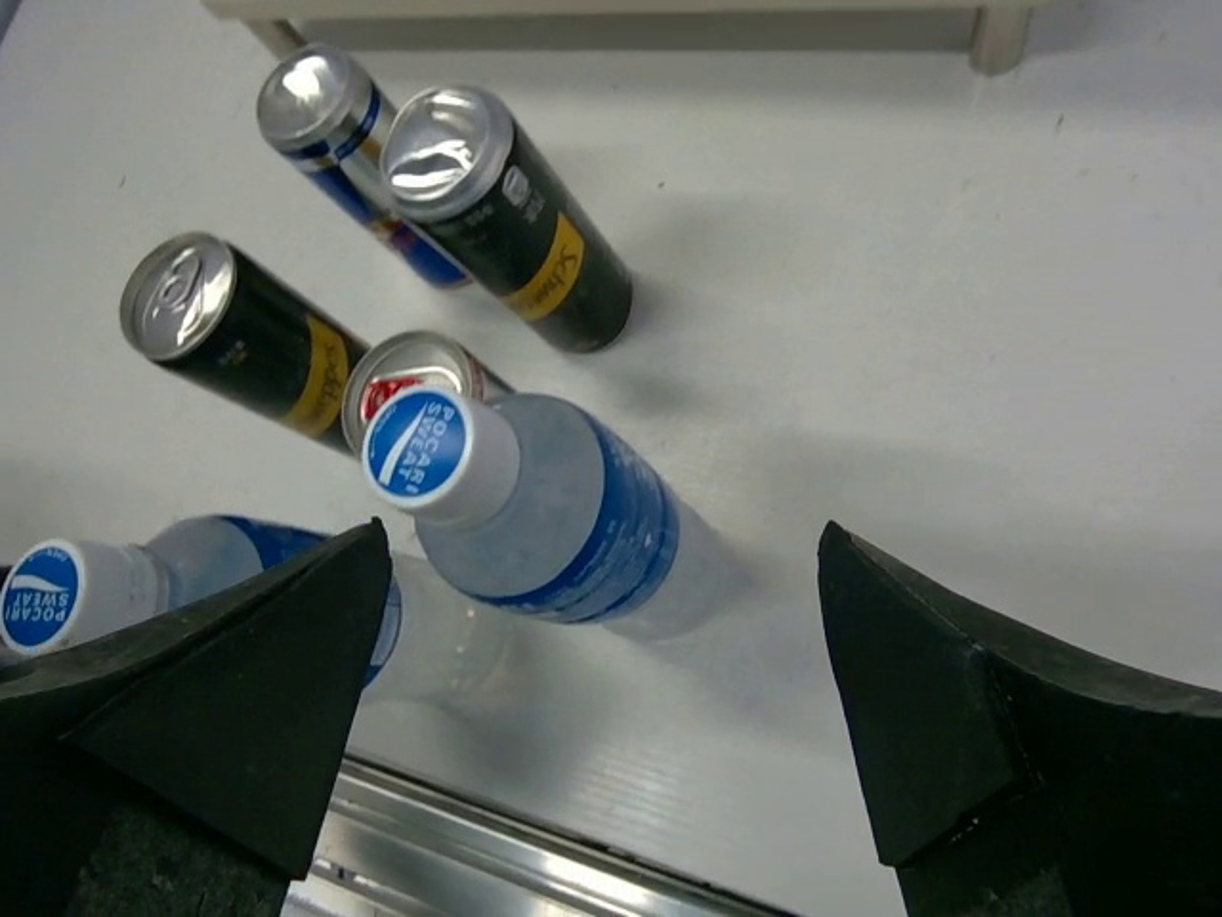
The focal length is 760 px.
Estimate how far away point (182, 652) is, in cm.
8.5
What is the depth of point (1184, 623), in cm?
28.5
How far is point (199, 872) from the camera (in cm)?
8.8
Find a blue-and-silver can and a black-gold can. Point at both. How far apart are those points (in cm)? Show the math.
Blue-and-silver can: at (325, 113), depth ≈ 30.7 cm
Black-gold can: at (205, 314), depth ≈ 28.1 cm
Offset in the image plane ≈ 9.4 cm
Depth offset = 30.7 − 28.1 = 2.6 cm
Distance = √(offset in the image plane² + depth offset²) = √(9.4² + 2.6²) = 9.8 cm
